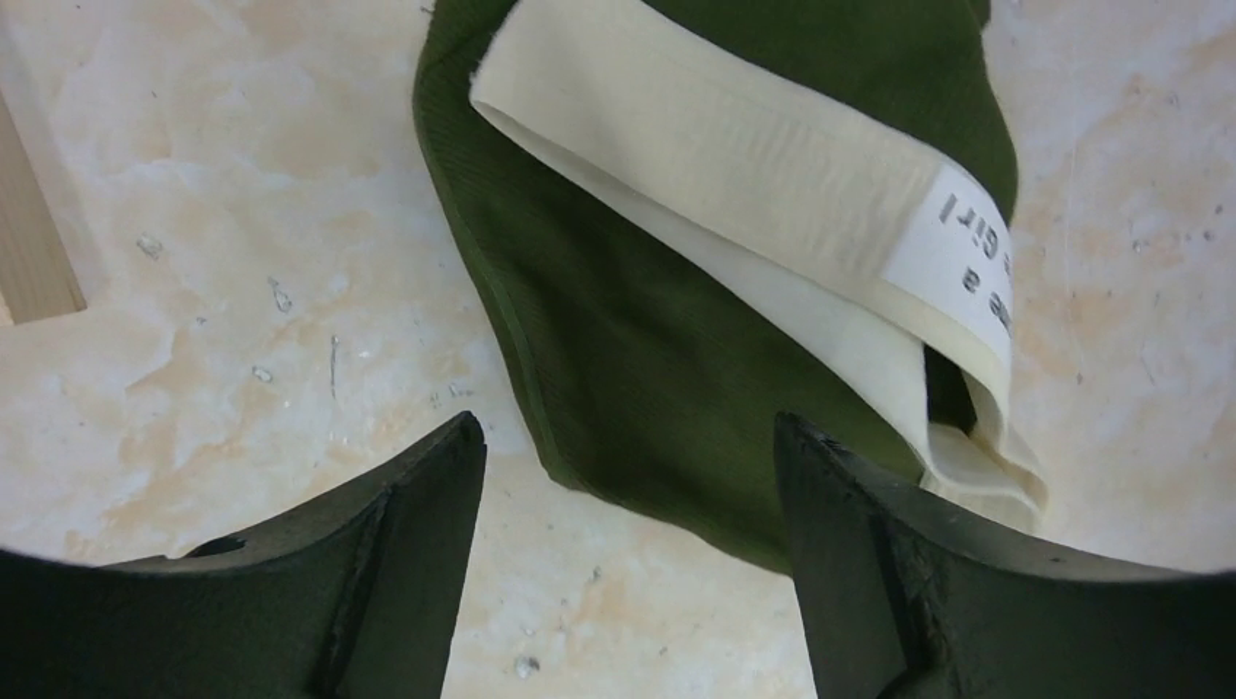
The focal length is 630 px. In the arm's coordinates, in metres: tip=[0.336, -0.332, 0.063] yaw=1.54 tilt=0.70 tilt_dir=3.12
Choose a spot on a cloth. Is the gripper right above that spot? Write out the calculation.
Cloth: at (655, 367)
Spot straight below the gripper: (628, 393)
Offset right in the picture: about 0.008 m
Offset up in the picture: about 0.007 m
Picture right, in the arm's axes = (cos(yaw), sin(yaw)) = (cos(1.54), sin(1.54)) = (0.031, 1.000)
Picture up, in the arm's axes = (-sin(yaw), cos(yaw)) = (-1.000, 0.031)
Move = offset right * picture right + offset up * picture up = 0.008 * (0.031, 1.000) + 0.007 * (-1.000, 0.031) = (-0.007, 0.008) m
Target = tip + move = (0.336, -0.332) + (-0.007, 0.008) = (0.329, -0.324) m
Distance to move = sqrt((-0.007)^2 + 0.008^2) = 0.011 m
Lined up (within 0.02 m)? 0.011 < 0.02, so yes
